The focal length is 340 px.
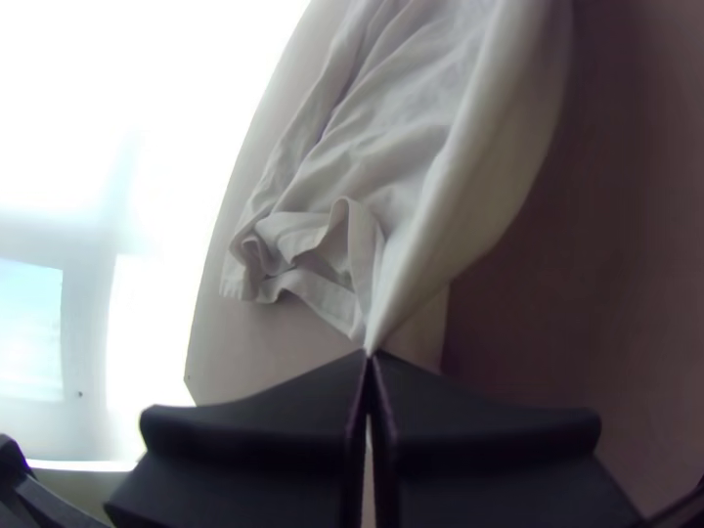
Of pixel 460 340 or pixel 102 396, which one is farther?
pixel 102 396

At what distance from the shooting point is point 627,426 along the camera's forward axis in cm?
10.4

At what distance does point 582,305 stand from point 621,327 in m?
0.024

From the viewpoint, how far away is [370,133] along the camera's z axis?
24.1 cm

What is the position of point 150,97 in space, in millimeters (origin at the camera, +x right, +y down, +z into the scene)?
(-339, -278, 439)

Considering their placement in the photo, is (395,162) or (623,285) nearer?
(623,285)

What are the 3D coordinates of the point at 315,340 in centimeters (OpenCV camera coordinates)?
(-3.0, 6.2, 26.7)

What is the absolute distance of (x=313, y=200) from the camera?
27.1 cm

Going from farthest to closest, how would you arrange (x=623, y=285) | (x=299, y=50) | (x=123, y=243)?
(x=123, y=243) → (x=299, y=50) → (x=623, y=285)

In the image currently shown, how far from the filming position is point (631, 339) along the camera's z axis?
0.114 meters

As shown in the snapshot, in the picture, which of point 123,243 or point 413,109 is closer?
point 413,109

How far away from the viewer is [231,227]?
42.5 cm

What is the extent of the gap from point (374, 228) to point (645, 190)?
17.0 centimetres

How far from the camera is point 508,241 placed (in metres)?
0.169

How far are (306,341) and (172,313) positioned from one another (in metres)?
0.431

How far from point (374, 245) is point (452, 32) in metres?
0.180

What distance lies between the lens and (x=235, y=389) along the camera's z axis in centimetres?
35.5

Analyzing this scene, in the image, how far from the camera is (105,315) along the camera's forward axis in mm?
489

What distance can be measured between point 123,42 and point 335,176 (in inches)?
18.95

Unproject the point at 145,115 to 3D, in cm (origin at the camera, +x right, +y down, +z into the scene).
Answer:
(-34.6, -24.6, 44.5)

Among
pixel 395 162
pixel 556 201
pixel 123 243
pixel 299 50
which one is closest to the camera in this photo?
pixel 556 201

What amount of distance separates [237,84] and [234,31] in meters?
0.108

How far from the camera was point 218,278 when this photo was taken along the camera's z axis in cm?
42.7
